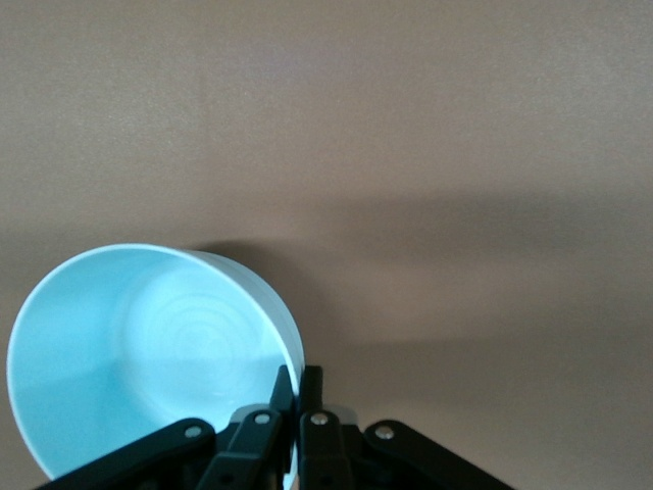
point 164,82 depth (from camera) (centimeters): 17
estimated depth of point 491,357 (centimeters): 18
point 221,165 ↔ point 164,82 distance (centimeters): 4
spatial distance point 36,57 to point 393,401 (centimeters): 22
est. distance point 491,357 to point 590,309 (centimeters): 5
